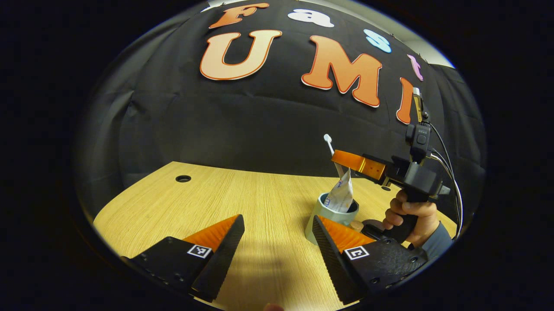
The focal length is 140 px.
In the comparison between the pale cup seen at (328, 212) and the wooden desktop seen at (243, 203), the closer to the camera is the pale cup.
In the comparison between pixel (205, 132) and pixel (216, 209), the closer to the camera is pixel (216, 209).
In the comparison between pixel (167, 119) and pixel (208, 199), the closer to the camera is pixel (208, 199).
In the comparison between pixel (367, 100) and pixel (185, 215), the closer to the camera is pixel (185, 215).
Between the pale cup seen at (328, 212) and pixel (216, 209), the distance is 289 millimeters.
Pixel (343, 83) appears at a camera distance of 478 millimeters.
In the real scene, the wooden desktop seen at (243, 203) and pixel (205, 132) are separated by 381 millimeters, point to point.
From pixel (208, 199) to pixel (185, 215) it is 107 millimeters.
